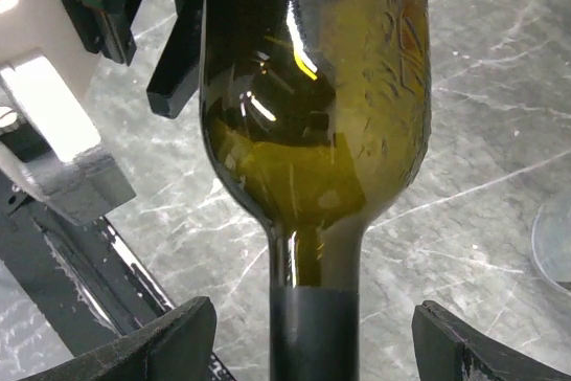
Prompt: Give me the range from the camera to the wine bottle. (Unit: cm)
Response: It's 12.3 cm away.

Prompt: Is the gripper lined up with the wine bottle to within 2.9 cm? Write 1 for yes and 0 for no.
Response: 0

